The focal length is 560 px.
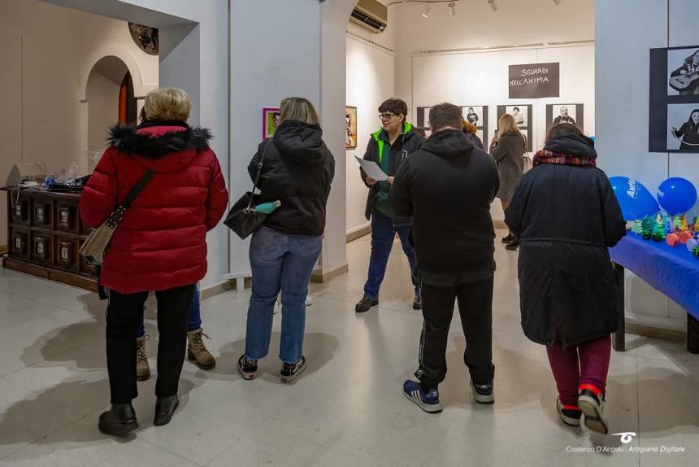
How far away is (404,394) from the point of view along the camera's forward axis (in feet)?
9.73

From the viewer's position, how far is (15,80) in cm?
671

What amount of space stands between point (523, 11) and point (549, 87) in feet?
3.95

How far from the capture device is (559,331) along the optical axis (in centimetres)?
244

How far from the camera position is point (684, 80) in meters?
3.54

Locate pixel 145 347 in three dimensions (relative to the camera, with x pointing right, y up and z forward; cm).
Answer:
(-119, -66, 324)

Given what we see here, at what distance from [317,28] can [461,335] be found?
10.3 ft

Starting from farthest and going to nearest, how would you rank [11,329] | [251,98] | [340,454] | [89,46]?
[89,46], [251,98], [11,329], [340,454]

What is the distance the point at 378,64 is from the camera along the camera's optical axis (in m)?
8.45

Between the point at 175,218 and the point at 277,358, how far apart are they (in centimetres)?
135

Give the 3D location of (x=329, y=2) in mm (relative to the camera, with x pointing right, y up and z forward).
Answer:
(-187, 2170, 5242)

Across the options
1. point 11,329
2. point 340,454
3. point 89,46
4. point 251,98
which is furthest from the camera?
point 89,46

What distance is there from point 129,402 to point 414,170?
169cm

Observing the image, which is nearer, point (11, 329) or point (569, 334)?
point (569, 334)

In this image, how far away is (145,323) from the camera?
4113 mm

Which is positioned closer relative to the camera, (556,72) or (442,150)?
(442,150)

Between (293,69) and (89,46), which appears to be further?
(89,46)

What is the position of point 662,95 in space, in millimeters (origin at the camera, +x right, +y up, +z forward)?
(2036, 897, 3627)

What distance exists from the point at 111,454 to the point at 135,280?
0.76m

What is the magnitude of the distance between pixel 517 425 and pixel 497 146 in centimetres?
509

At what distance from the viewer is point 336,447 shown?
2.45 meters

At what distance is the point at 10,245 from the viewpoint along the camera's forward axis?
6.10 meters

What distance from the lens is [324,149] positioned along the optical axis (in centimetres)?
300
